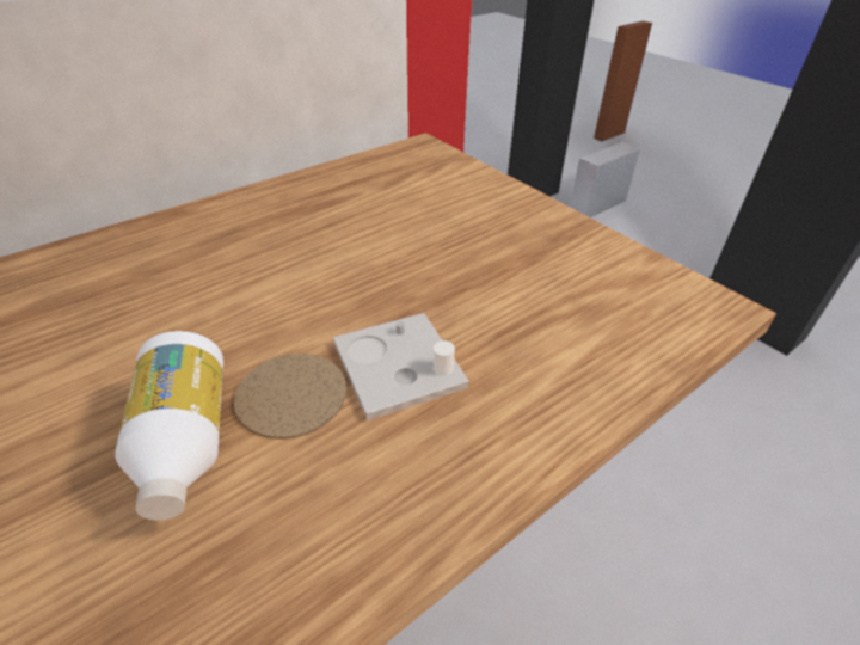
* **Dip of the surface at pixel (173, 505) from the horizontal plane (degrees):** 90 deg
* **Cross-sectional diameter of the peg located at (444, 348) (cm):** 2 cm
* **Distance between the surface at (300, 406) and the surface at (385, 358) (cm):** 9 cm
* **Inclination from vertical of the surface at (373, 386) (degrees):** 90 deg
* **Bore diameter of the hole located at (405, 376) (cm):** 2 cm
